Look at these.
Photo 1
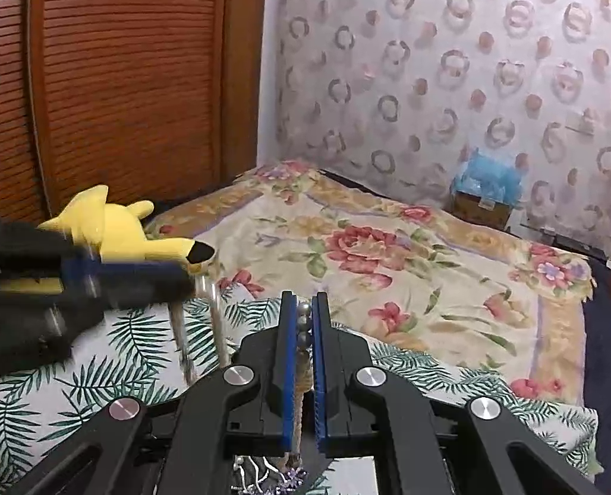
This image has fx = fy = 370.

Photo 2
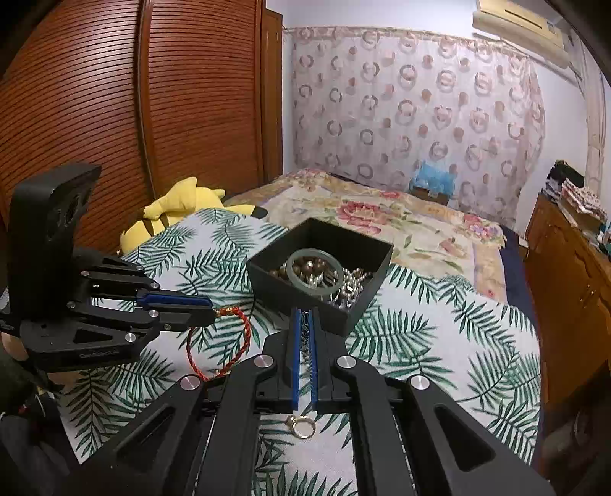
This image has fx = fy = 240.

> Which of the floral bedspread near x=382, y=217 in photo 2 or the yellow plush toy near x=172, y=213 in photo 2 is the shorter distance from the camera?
the yellow plush toy
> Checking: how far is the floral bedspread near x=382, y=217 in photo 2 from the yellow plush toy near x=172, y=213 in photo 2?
90.3 centimeters
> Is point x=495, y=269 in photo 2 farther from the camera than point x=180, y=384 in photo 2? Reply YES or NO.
YES
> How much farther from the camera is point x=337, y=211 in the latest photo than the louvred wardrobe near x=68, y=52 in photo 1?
42.4 centimeters
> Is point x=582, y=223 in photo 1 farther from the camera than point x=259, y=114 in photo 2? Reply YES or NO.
YES
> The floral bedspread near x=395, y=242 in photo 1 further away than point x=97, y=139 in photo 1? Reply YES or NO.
YES
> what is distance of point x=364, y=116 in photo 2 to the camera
171.8 centimeters
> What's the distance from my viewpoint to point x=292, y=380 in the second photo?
7.4 centimeters
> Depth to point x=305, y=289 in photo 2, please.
25.6 centimeters
